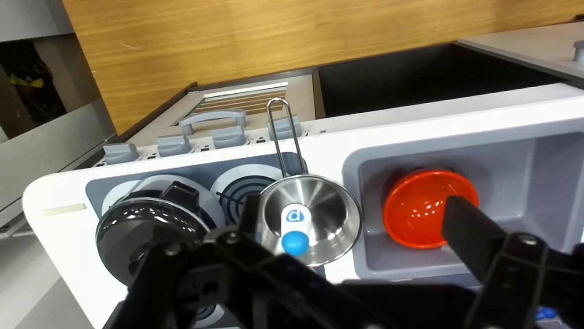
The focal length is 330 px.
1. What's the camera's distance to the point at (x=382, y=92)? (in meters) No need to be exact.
0.78 m, roughly.
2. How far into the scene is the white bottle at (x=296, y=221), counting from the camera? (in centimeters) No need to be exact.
35 cm, roughly.
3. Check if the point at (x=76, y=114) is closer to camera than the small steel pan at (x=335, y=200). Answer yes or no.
no
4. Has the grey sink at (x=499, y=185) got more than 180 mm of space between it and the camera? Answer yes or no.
yes
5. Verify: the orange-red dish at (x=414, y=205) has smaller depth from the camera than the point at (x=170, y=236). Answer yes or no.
no
